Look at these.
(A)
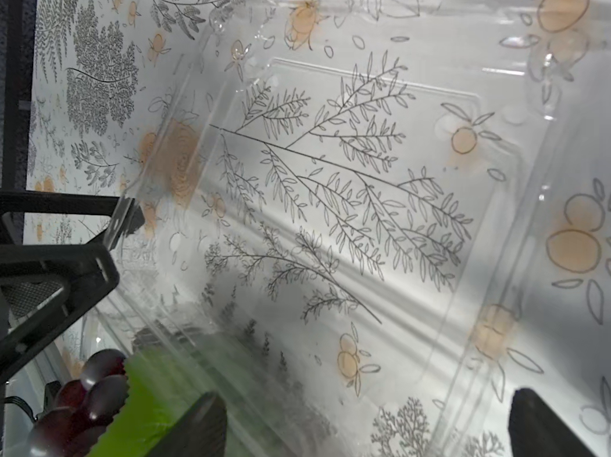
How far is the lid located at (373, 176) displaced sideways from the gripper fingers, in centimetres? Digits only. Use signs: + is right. 0.3
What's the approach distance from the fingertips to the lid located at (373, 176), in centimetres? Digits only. 7.1
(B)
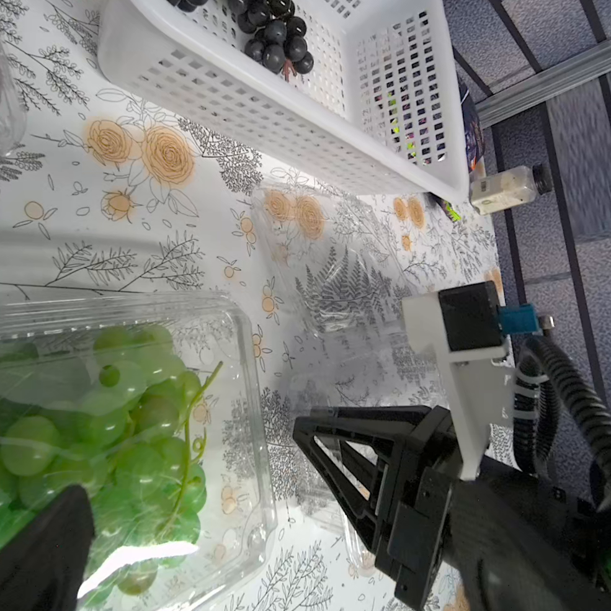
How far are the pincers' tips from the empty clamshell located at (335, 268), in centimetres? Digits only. 31.3
